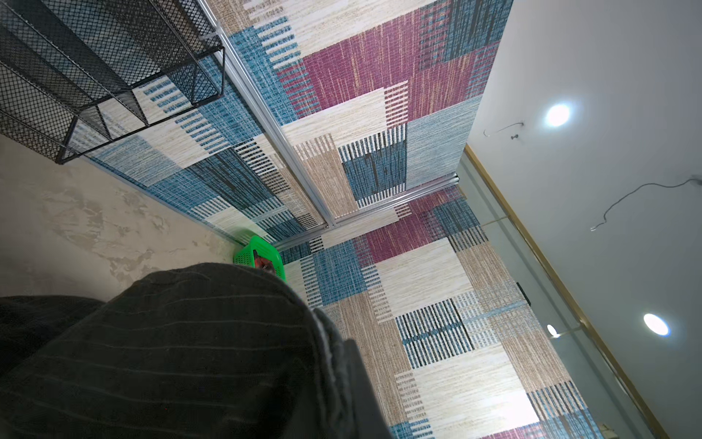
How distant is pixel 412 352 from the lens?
33.44 inches

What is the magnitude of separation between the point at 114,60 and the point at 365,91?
0.483 m

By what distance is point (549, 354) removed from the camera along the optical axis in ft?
2.464

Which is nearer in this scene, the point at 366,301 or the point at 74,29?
the point at 74,29

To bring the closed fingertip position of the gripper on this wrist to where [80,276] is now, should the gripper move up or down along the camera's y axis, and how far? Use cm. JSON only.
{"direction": "down", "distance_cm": 5.8}

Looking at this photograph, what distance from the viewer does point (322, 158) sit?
759 mm

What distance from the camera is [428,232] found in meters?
0.995

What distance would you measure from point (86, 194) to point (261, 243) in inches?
21.45

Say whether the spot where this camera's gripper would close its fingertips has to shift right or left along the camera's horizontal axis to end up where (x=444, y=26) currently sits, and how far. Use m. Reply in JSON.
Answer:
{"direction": "right", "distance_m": 0.228}

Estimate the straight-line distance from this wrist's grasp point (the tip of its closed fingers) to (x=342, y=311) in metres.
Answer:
0.928

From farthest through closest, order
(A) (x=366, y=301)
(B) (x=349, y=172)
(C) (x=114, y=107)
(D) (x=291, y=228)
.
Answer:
(D) (x=291, y=228)
(A) (x=366, y=301)
(B) (x=349, y=172)
(C) (x=114, y=107)

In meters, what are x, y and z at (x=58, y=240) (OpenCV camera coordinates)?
(-0.486, 0.047, 0.426)

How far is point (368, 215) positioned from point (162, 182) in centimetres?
74.9

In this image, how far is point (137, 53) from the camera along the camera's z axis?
418 mm

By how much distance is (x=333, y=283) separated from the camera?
1.020m

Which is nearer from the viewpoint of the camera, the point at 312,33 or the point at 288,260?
the point at 312,33

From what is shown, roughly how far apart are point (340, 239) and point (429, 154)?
48.9cm

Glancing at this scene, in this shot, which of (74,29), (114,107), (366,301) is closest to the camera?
(74,29)

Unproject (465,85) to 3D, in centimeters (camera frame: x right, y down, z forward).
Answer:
(34.5, -31.8, 65.7)

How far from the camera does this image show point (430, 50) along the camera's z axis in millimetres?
549

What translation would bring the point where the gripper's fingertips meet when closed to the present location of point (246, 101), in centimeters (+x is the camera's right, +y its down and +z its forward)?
(-18.5, -26.4, 40.9)

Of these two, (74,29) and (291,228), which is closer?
(74,29)

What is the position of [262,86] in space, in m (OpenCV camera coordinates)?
(-0.161, -0.253, 0.529)

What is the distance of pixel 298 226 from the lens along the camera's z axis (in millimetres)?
1079

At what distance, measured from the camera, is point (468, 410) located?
2.470ft

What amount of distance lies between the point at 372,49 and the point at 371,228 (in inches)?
26.67

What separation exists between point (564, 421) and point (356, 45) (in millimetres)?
1075
